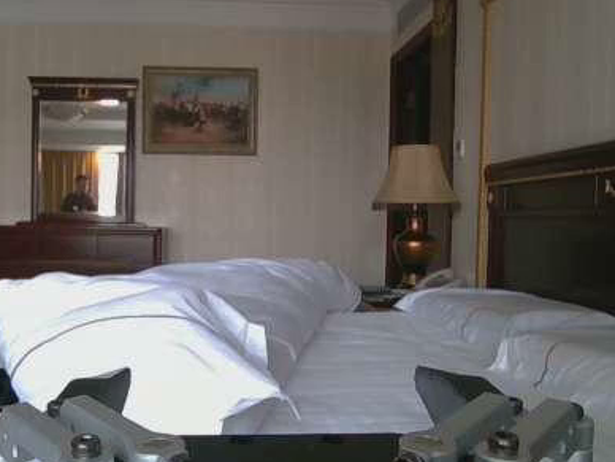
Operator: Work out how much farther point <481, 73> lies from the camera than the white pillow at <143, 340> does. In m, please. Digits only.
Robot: 2.11
